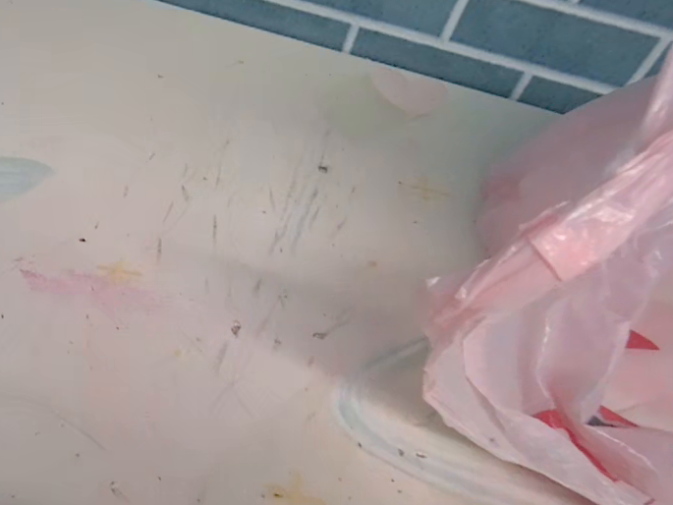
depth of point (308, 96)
47.4 cm.
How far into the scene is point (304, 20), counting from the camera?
54.3 cm.
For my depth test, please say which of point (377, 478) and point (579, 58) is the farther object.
Point (579, 58).
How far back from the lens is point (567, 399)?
30.6 cm.
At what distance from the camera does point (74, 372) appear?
27.8 cm.
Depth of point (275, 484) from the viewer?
27.8 cm.
